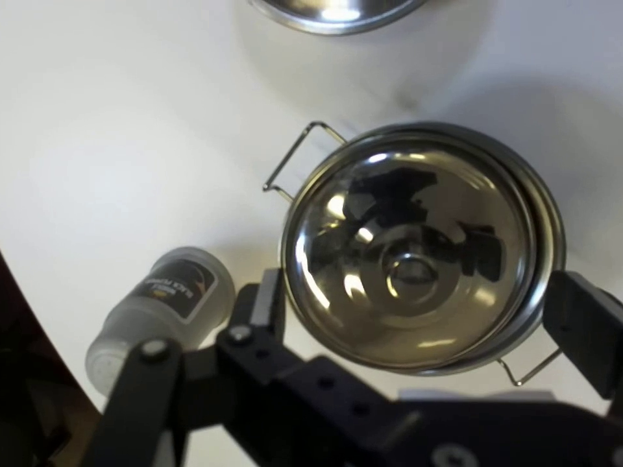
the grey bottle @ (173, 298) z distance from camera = 20.7 cm
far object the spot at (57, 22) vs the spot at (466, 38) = The spot at (57, 22)
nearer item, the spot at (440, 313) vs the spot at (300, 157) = The spot at (440, 313)
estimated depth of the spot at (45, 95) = 23.6 cm
